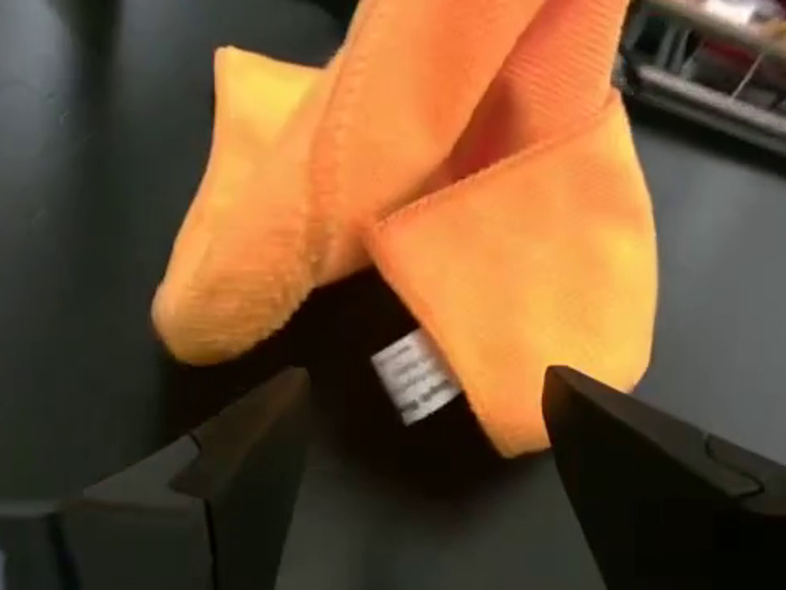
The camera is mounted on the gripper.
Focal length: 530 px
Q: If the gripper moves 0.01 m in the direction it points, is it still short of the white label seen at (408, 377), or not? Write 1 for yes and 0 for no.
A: 1
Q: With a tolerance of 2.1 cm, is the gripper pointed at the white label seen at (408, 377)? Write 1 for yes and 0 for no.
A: 1
